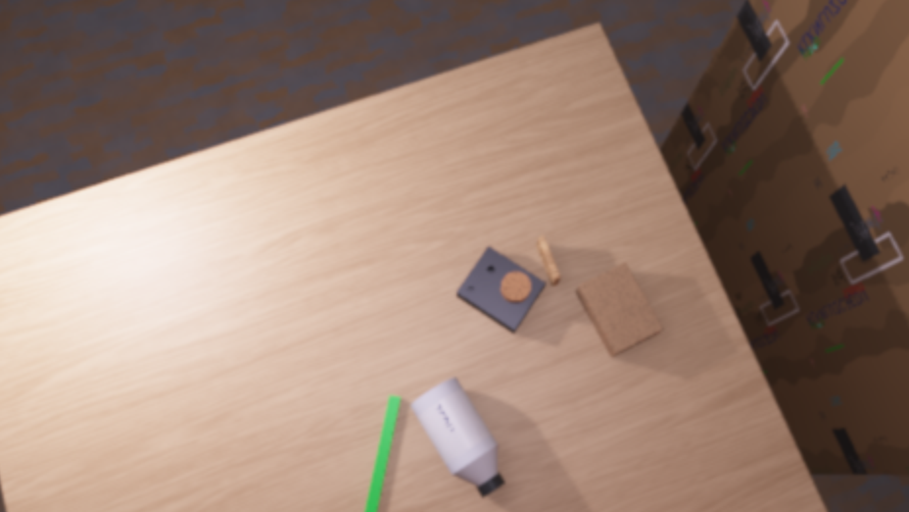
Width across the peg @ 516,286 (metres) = 0.034
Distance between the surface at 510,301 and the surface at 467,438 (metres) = 0.163
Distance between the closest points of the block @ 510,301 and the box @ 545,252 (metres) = 0.009
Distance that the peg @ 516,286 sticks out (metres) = 0.016
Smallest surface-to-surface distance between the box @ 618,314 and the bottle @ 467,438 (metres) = 0.165
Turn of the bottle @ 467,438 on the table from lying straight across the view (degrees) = 58
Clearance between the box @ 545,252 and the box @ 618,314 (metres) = 0.022
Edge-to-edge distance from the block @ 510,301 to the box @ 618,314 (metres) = 0.037
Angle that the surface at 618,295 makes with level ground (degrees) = 0
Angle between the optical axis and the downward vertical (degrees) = 16
